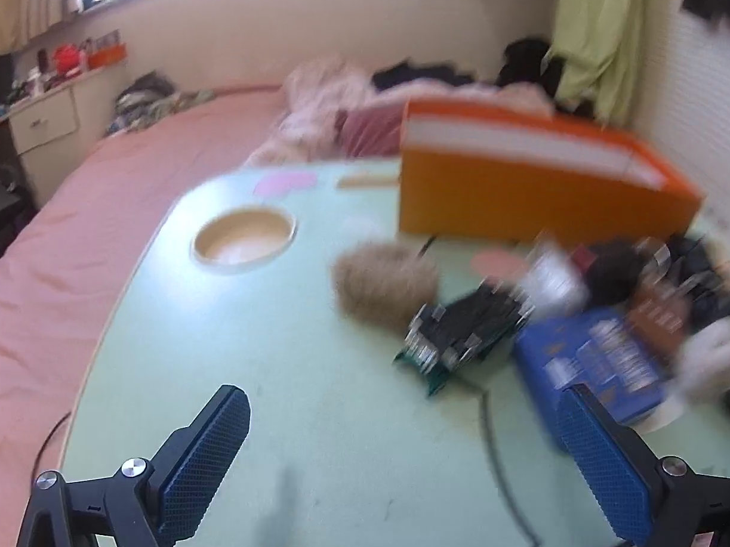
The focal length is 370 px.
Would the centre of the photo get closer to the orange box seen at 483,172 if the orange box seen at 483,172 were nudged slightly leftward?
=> Yes
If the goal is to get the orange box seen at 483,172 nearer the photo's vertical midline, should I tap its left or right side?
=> Right
